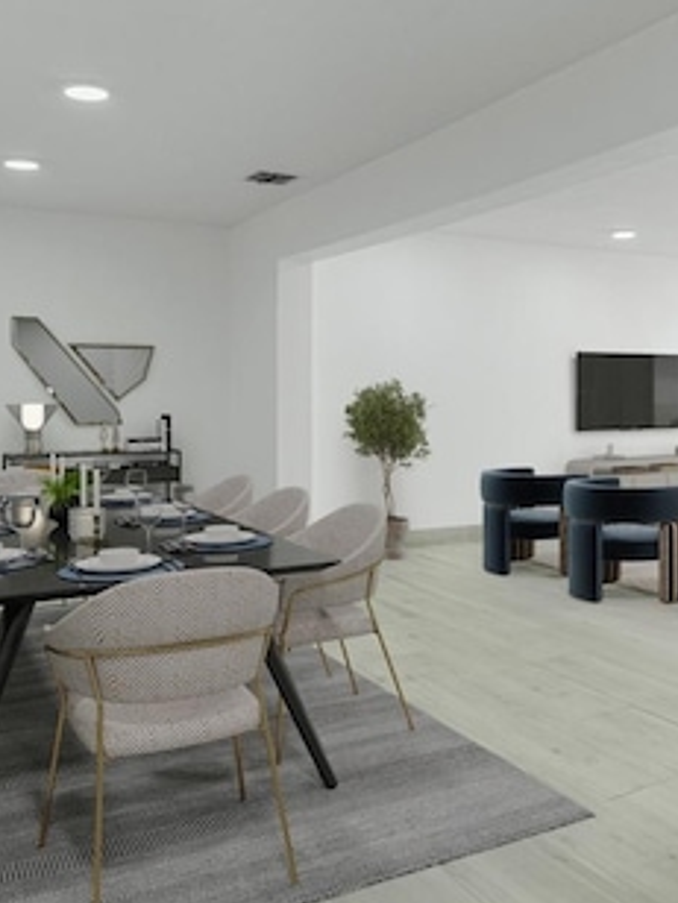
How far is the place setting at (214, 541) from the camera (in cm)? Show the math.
Edges: (171, 545), (271, 539)
True span ~ 35.0 cm
Apparent span = sqrt((271 - 171)**2 + (545 - 539)**2) = 100 px
Focal length ~ 960 px
Depth = focal length * true span / apparent span = 960 * 35.0 / 100 = 336.0 cm
